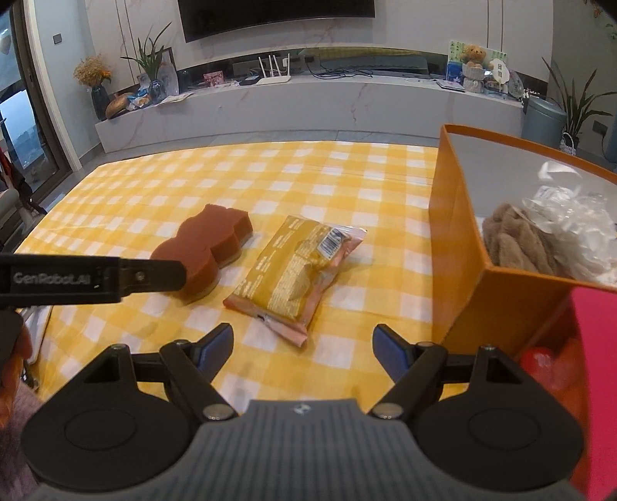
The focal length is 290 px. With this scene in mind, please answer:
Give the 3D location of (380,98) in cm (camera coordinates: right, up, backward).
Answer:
(39.8, 85.0, -133.7)

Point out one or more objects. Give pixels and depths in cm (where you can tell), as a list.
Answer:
- orange box (463, 231): 17.2 cm
- brown bear-shaped sponge (204, 247): 27.6 cm
- pink box (594, 366)
- yellow checked cloth (347, 193): 37.1 cm
- yellow snack packet (295, 266): 23.6 cm

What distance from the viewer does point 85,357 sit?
0.225m

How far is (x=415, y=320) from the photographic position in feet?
0.764

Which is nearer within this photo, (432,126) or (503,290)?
(503,290)

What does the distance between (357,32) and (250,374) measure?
1.775 m

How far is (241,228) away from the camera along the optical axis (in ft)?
1.008

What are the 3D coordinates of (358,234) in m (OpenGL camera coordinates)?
(0.049, 0.022, -0.265)

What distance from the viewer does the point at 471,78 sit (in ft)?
3.874

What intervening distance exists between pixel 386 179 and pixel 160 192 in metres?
0.359

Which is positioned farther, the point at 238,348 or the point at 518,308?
the point at 238,348

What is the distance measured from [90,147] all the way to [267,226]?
8.773 feet

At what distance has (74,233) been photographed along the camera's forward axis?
1.300 feet

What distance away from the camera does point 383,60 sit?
54.02 inches

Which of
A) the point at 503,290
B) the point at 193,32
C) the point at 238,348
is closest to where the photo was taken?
the point at 503,290

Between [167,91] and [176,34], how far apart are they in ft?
1.502

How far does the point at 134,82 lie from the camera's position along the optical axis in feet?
5.581

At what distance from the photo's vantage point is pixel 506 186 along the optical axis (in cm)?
27.1
